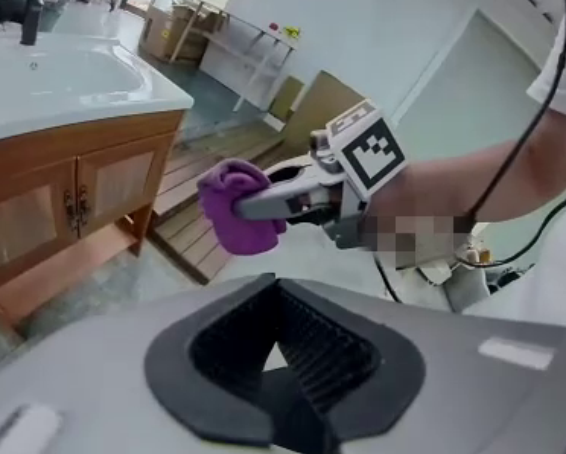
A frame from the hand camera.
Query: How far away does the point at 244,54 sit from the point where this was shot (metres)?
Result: 1.88 metres
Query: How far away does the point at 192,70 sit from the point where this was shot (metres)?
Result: 2.06 metres
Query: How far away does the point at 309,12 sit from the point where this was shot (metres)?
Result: 1.73 metres
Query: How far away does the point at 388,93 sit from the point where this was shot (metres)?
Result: 1.98 metres
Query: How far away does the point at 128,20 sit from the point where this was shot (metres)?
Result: 2.17 metres
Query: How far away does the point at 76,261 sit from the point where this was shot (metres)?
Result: 0.68 metres
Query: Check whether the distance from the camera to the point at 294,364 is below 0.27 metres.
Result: yep
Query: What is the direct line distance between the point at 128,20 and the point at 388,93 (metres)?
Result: 3.97 metres
